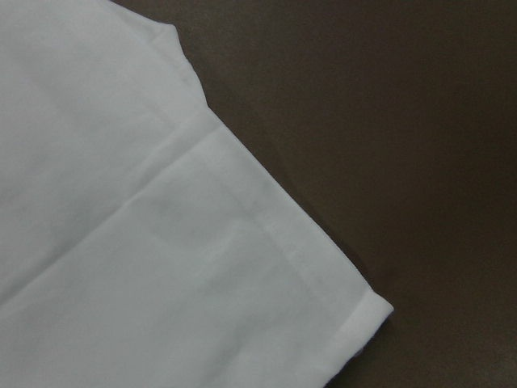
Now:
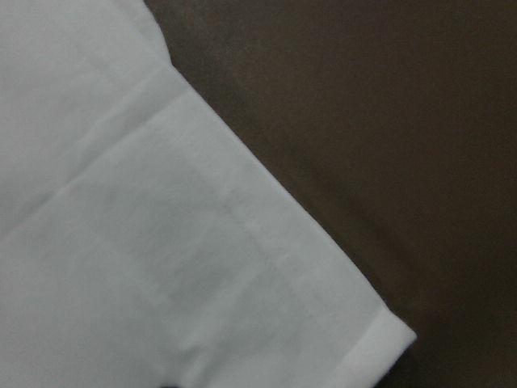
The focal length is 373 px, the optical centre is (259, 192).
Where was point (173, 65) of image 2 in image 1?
[209, 107]
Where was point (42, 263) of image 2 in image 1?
[113, 257]
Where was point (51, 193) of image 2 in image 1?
[118, 205]
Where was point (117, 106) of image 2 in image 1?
[167, 139]
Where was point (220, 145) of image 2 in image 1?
[244, 168]
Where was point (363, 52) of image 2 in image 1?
[353, 94]
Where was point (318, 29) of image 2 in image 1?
[318, 77]
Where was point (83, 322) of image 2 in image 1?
[145, 301]
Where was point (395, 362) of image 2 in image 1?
[378, 330]
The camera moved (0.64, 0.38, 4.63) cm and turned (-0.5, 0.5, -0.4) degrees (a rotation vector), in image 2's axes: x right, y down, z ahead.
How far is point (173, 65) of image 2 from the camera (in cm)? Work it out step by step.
In image 1: (209, 107)
Lens distortion: small
With the camera's turn undone = (209, 107) rotated by (0.5, -0.5, 0.4) degrees = (206, 103)
Shift in y = 103 - 65 = 38 px
Pixels from centre = 103 - 192 = -89 px
Depth = (focal length * move down - pixels from centre * move ahead) / shift = (373 * 0.38 - (-89) * 4.63) / 38 = (141.74 - (-412.07)) / 38 = 553.81 / 38 = 14.6 cm
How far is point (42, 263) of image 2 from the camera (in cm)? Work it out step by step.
In image 1: (113, 257)
Lens distortion: small
With the camera's turn undone = (113, 257) rotated by (0.5, -0.5, 0.4) degrees = (109, 253)
Shift in x = 109 - 42 = 67 px
Pixels from centre = 109 - 259 = -150 px
Depth = (focal length * move right - pixels from centre * move ahead) / shift = (373 * 0.64 - (-150) * 4.63) / 67 = (238.72 - (-694.5)) / 67 = 933.22 / 67 = 13.9 cm
